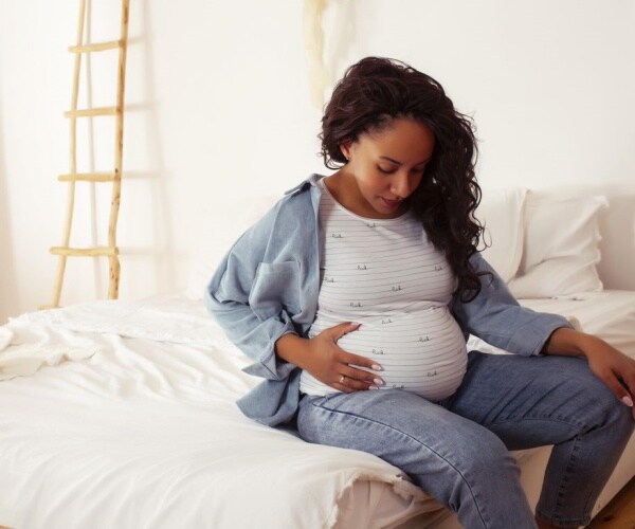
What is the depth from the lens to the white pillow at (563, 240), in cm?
235.0
